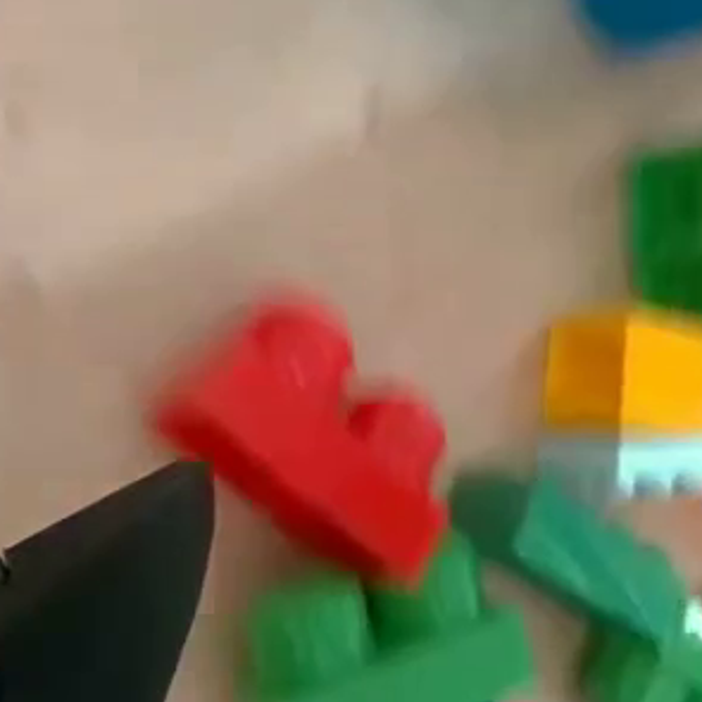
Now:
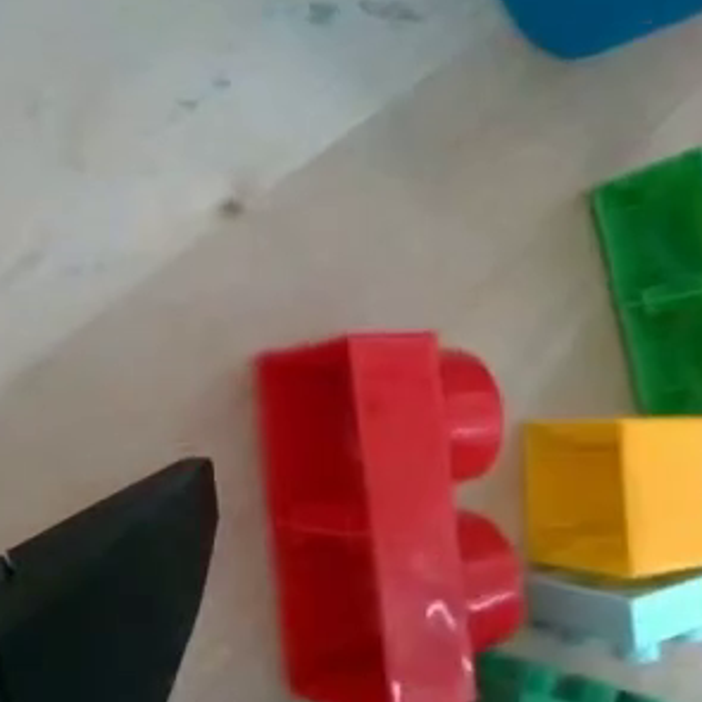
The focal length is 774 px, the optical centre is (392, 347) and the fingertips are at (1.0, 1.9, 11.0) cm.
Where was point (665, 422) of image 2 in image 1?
[657, 333]
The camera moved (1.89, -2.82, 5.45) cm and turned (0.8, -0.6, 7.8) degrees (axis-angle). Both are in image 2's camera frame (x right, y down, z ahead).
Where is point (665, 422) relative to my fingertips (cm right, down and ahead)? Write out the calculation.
Same point in image 1: (657, 333)
Lens distortion: small
Without the rotation = (657, 333) rotated by (-0.8, 0.6, -7.8) degrees = (662, 307)
Disparity in y = 307 - 422 = -115 px
Pixels from centre = 307 - 347 = -40 px
Depth = (focal length × move down - pixels from centre × move ahead) / disparity = (774 × (-2.82) - (-40) × 5.45) / (-115) = (-2182.68 - (-218)) / (-115) = -1964.68 / (-115) = 17.1 cm
Right of the camera = (x - centre x) × depth / focal length = (665 - 392) × 17.1 / 774 = 6.0 cm
Down from the camera = (y - centre y) × depth / focal length = (422 - 347) × 17.1 / 774 = 1.7 cm
Offset = (right, down, depth) - fingertips = (6.0, 1.7, 17.1) - (1.0, 1.9, 11.0) = (5.0, -0.2, 6.1) cm
Is that point where the fingertips would close? no
